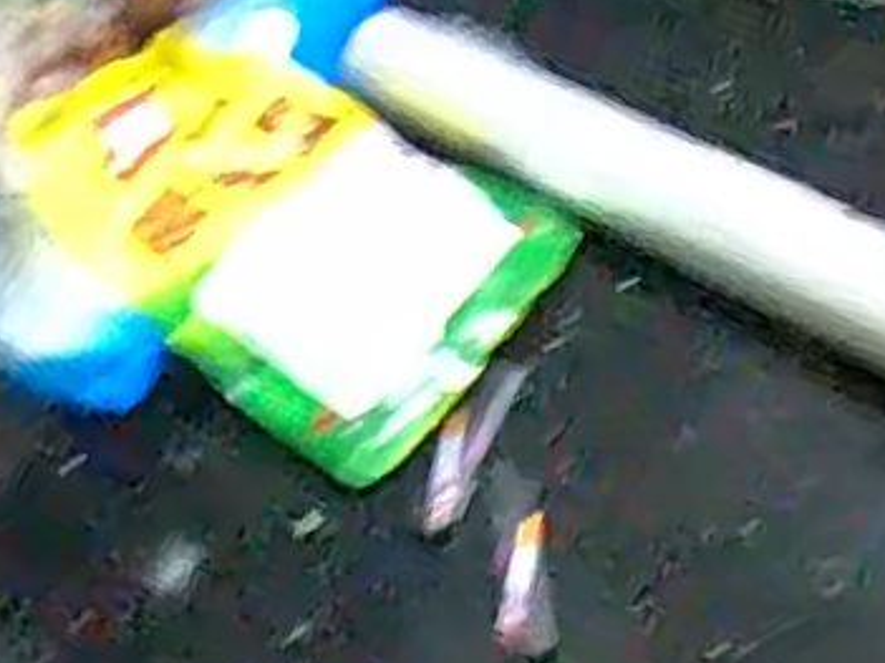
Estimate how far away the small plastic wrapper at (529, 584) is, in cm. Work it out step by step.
Endpoints: (521, 518), (537, 659)
Actual span ≈ 5.1 cm
Apparent span = √((537 − 521)² + (659 − 518)²) = 142 px
Focal length ≈ 1460 px
Distance = focal length × actual span / apparent span = 1460 × 5.1 / 142 = 52.4 cm
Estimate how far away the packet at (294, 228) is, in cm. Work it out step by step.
Endpoints: (19, 108), (440, 424)
Actual span ≈ 21.8 cm
Apparent span = √((440 − 19)² + (424 − 108)²) = 526 px
Distance = focal length × actual span / apparent span = 1460 × 21.8 / 526 = 60.5 cm
